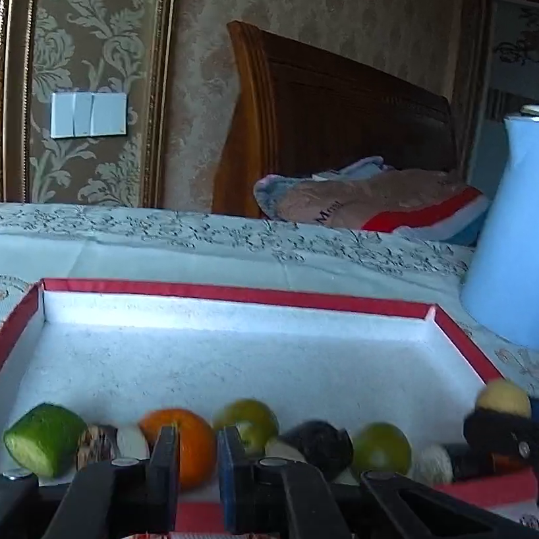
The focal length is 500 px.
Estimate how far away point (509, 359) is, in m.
0.378
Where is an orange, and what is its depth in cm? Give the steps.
Position in the image: (197, 447)
Endpoints: (160, 409), (210, 476)
Size in pixels = √((210 - 160)² + (476 - 409)²) = 84 px
Real size ≈ 3.9 cm
Distance = focal length × real size / size in pixels = 500 × 3.9 / 84 = 23.2 cm
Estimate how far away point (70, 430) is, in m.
0.221
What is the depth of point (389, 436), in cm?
23.3
